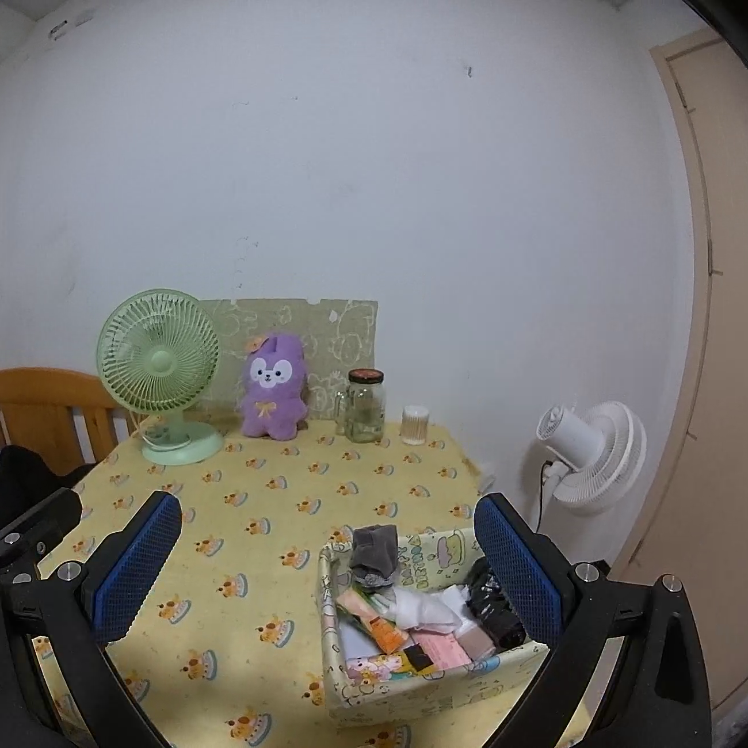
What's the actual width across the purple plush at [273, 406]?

11.9 centimetres.

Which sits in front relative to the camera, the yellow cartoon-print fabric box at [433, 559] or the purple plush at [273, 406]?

The yellow cartoon-print fabric box.

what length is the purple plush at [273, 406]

22.4 centimetres.

